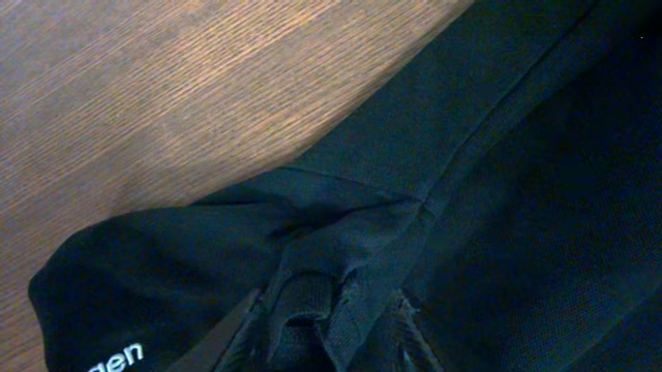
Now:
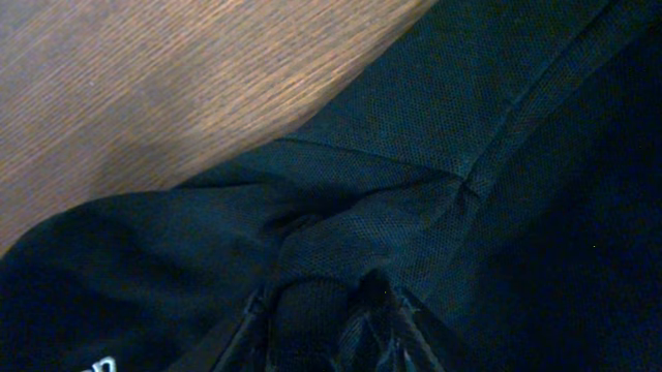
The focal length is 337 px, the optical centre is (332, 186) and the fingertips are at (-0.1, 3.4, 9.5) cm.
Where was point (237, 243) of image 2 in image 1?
[245, 250]
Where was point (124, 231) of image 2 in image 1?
[149, 240]
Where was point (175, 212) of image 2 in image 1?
[192, 224]
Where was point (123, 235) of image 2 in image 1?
[148, 243]
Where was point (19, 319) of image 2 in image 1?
[63, 310]
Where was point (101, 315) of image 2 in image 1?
[130, 310]
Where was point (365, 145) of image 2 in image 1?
[348, 174]
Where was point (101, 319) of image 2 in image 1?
[130, 314]
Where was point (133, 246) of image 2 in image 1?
[156, 252]
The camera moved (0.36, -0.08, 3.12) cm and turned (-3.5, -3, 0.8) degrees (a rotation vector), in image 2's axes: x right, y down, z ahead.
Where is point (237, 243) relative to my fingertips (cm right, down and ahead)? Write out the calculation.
Same point in image 1: (245, 250)
Lens distortion: small
Without the rotation = (245, 250) rotated by (3.5, 3, -0.8) degrees = (265, 229)
Disparity in x = 265 − 237 = 28 px
Pixels from centre = 265 − 332 = -67 px
Depth = (focal length × move right − pixels from centre × move ahead) / disparity = (337 × 0.36 − (-67) × 3.12) / 28 = (121.32 − (-209.04)) / 28 = 330.36 / 28 = 11.8 cm
Right of the camera = (x − centre x) × depth / focal length = (237 − 332) × 11.8 / 337 = -3.3 cm
Down from the camera = (y − centre y) × depth / focal length = (243 − 186) × 11.8 / 337 = 2.0 cm
Offset = (right, down, depth) − fingertips = (-3.3, 2.0, 11.8) − (-0.1, 3.4, 9.5) = (-3.2, -1.4, 2.3) cm
Would closing now pinch that exact spot? no
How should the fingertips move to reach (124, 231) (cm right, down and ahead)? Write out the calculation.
Same point in image 1: (149, 240)
Lens distortion: small
Without the rotation = (149, 240) rotated by (3.5, 3, -0.8) degrees = (173, 220)
Disparity in x = 173 − 124 = 49 px
Pixels from centre = 173 − 332 = -159 px
Depth = (focal length × move right − pixels from centre × move ahead) / disparity = (337 × 0.36 − (-159) × 3.12) / 49 = (121.32 − (-496.08)) / 49 = 617.4 / 49 = 12.6 cm
Right of the camera = (x − centre x) × depth / focal length = (124 − 332) × 12.6 / 337 = -7.8 cm
Down from the camera = (y − centre y) × depth / focal length = (231 − 186) × 12.6 / 337 = 1.7 cm
Offset = (right, down, depth) − fingertips = (-7.8, 1.7, 12.6) − (-0.1, 3.4, 9.5) = (-7.7, -1.7, 3.1) cm
Would closing now pinch that exact spot? no
